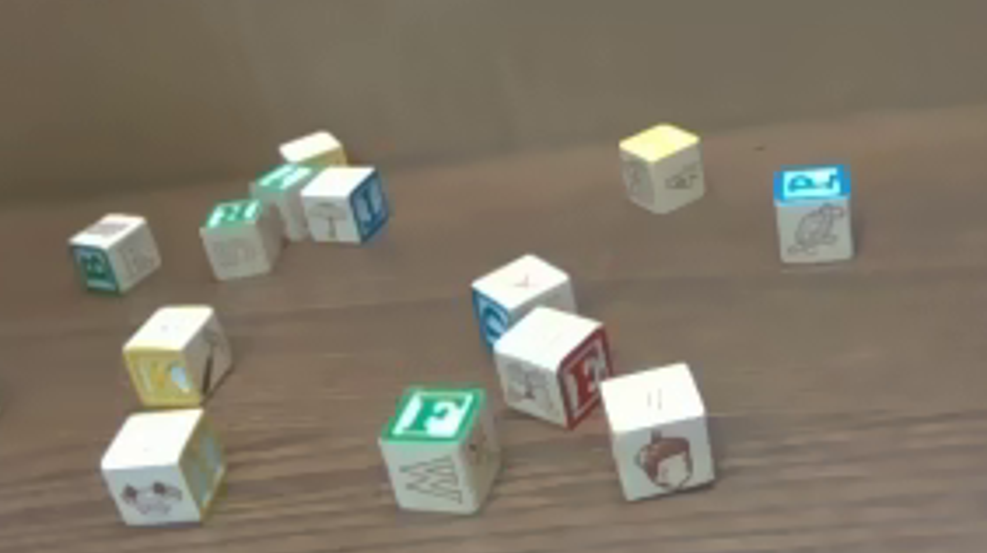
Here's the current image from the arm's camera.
If the gripper fingers can only open to 0.9 inches, is the small cream cube at (162, 463) too wide to fit between them?
Answer:
Yep.
Which vertical direction in the frame gets the green-faced cube at (239, 225) over to the small cream cube at (162, 463)?
Answer:
Down.
Assuming the camera doesn't move, which way should the small cream cube at (162, 463) be pushed sideways so it sits in the horizontal centre of the image?
Answer:
Right.
Which way should someone move the green-faced cube at (239, 225) so it appears centred left-to-right in the photo, with the camera unchanged?
Answer:
Right.
